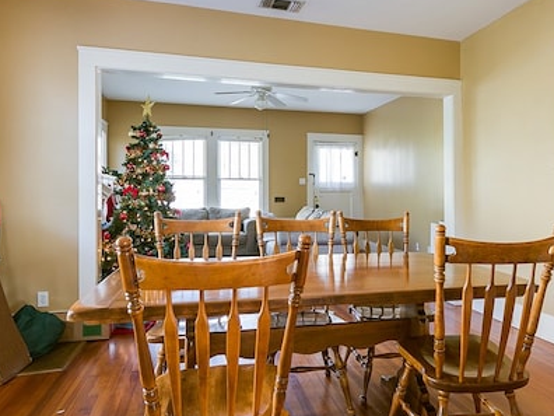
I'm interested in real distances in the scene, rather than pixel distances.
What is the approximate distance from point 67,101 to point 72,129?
21 cm

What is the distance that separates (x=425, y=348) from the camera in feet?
5.95

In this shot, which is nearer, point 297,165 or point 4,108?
point 4,108

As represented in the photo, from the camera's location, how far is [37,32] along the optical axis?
11.0 feet

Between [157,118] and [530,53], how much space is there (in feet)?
19.0

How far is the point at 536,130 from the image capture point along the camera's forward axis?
3.17 metres

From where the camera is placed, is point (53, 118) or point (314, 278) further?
point (53, 118)

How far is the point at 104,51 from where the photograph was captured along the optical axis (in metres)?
3.42

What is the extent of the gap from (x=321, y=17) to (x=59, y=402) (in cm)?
327

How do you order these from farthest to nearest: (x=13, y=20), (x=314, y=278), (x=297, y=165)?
(x=297, y=165) → (x=13, y=20) → (x=314, y=278)

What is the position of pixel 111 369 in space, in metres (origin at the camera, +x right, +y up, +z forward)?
(-1.03, -1.02, 2.91)

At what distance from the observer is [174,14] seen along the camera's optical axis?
11.5 ft

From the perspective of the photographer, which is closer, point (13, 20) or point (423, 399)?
point (423, 399)

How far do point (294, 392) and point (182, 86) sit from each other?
4818 mm

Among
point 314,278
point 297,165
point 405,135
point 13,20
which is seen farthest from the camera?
point 297,165

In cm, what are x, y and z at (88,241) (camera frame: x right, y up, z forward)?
(-139, -25, 343)

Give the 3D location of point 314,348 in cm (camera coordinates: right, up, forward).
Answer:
(17, -63, 196)

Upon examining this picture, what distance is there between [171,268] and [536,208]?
308 cm

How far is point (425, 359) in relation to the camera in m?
1.71

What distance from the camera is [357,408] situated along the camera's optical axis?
7.32 feet

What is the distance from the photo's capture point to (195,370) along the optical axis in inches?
67.6

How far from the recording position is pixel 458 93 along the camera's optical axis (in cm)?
404

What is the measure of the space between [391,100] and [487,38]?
3034 millimetres
